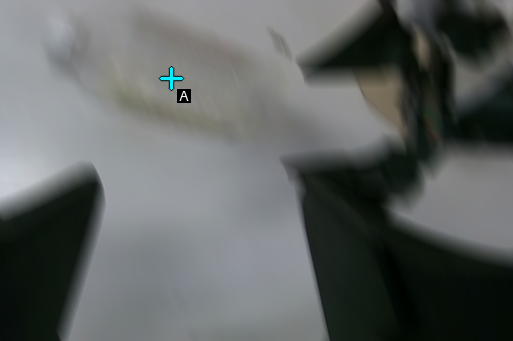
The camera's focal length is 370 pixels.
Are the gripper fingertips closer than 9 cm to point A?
no
